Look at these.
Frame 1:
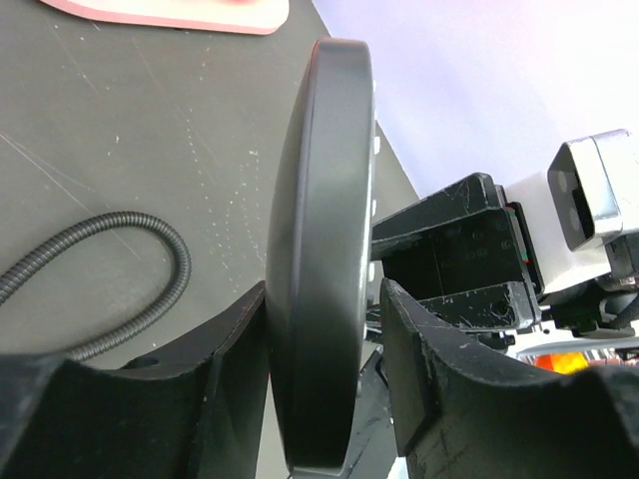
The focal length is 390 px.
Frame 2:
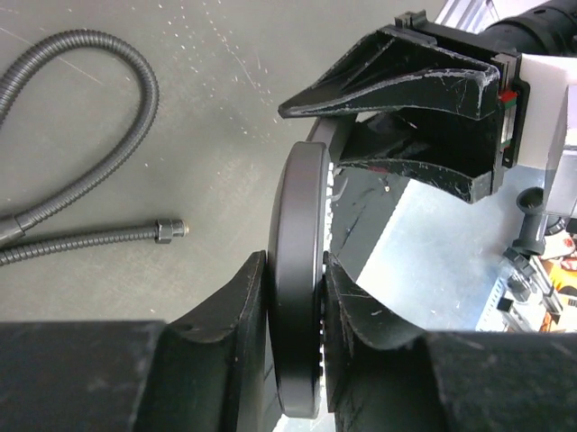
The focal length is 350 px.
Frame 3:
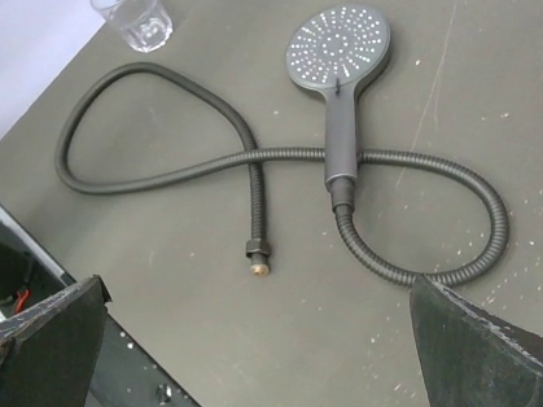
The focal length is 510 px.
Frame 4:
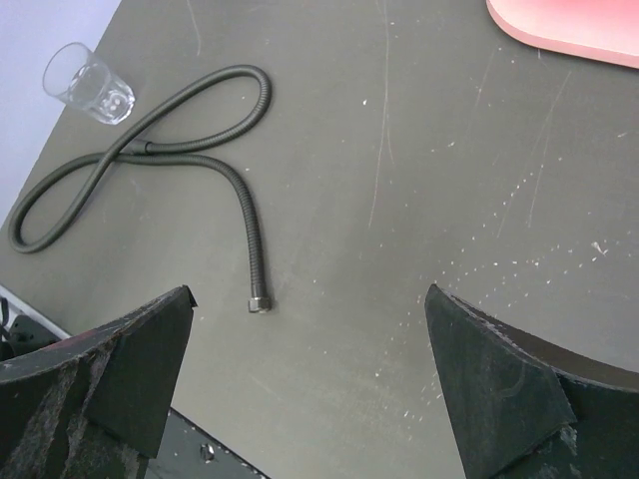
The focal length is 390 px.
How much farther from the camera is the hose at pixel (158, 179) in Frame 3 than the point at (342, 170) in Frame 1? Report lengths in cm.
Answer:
49.9 centimetres
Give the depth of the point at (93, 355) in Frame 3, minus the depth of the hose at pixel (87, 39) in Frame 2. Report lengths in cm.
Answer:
-15.7 centimetres
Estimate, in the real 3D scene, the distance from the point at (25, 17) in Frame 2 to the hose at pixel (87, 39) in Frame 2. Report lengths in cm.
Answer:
about 4.2 centimetres
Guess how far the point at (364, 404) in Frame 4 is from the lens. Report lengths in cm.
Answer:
about 36.2 centimetres
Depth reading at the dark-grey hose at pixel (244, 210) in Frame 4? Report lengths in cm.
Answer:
about 45.7 centimetres
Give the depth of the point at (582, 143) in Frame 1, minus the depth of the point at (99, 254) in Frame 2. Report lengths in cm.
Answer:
-16.1 centimetres
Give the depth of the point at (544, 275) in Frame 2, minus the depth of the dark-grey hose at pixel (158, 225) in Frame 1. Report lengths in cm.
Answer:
46.0 centimetres
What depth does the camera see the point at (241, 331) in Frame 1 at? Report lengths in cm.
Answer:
about 9.3 centimetres
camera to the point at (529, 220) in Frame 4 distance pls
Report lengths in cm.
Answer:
about 35.2 centimetres
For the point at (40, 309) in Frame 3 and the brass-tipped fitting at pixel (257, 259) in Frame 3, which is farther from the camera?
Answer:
the brass-tipped fitting at pixel (257, 259) in Frame 3
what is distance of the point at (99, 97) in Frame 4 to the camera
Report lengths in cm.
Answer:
about 54.7 centimetres
